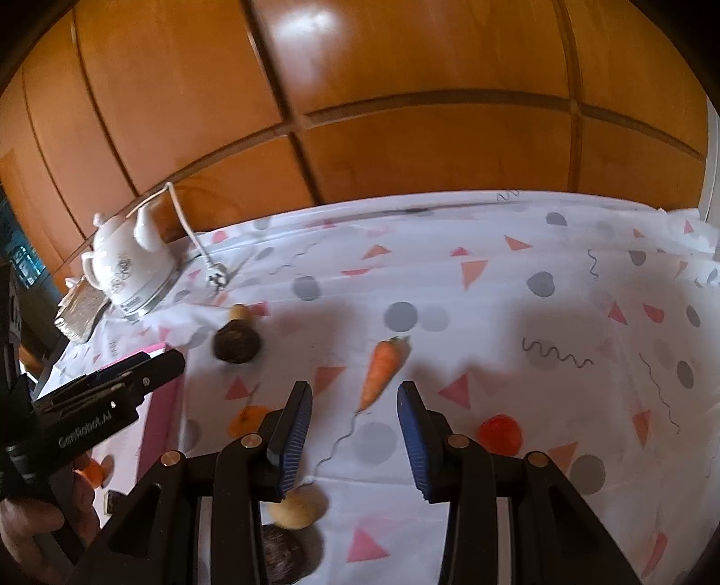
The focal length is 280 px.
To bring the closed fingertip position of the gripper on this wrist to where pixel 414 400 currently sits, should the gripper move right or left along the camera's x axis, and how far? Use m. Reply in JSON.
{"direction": "right", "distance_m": 0.023}

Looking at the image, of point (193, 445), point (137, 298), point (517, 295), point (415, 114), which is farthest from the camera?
point (137, 298)

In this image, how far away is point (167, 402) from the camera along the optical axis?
219mm

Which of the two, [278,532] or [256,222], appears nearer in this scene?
[278,532]

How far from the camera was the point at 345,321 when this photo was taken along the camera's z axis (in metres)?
0.26

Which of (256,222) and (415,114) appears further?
(256,222)

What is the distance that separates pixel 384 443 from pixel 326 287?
161 mm

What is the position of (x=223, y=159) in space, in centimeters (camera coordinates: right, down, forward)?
(-20.4, -24.2, 35.2)

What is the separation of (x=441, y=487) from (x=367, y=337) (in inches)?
7.10

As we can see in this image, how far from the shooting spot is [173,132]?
0.31 m

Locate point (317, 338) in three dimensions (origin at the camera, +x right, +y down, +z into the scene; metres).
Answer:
(-0.033, 0.023, 0.253)

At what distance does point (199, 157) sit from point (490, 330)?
1.552ft

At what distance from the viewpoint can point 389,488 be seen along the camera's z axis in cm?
15.3

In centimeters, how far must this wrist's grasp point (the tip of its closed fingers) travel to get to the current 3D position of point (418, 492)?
8.9

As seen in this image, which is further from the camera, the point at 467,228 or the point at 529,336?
the point at 467,228

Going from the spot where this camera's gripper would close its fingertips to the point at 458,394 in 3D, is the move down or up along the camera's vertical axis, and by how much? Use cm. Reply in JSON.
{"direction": "down", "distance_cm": 2.3}

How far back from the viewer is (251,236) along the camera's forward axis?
1.301 feet

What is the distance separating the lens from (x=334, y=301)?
275mm

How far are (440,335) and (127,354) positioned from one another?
424 millimetres

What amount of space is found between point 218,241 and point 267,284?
187 mm

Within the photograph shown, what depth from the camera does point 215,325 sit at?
0.29 m

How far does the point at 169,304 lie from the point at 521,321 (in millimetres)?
444

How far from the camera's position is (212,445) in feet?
0.61

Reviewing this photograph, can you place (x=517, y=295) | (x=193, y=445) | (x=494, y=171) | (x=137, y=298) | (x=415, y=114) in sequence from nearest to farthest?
(x=193, y=445), (x=517, y=295), (x=415, y=114), (x=494, y=171), (x=137, y=298)

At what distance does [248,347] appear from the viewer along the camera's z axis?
24.1 centimetres

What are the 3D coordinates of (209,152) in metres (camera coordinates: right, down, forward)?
(-0.228, -0.255, 0.341)

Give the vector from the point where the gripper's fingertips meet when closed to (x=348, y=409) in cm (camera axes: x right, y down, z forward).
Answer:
(-0.5, 3.6, 7.1)
